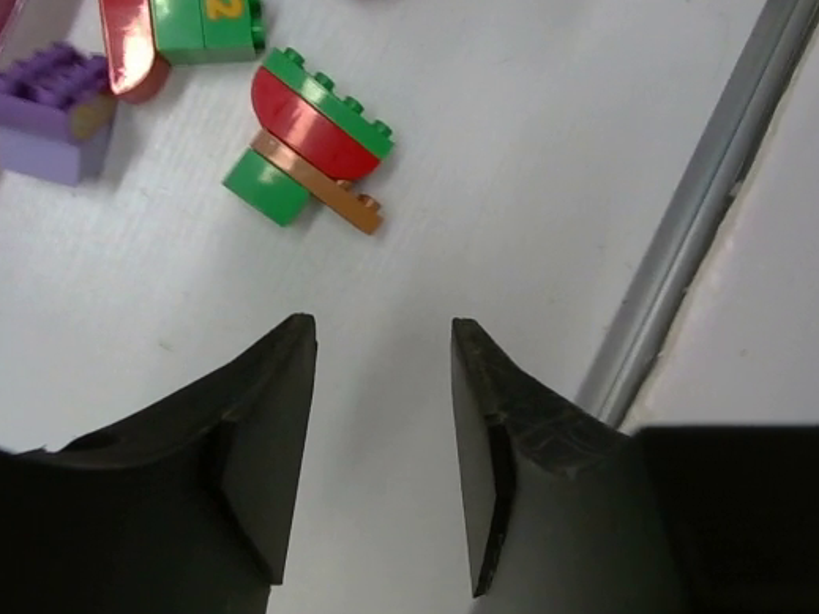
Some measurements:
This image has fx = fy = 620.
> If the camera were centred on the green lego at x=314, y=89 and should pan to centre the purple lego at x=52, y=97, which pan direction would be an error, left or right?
right
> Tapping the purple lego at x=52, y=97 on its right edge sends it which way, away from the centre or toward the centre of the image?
away from the centre
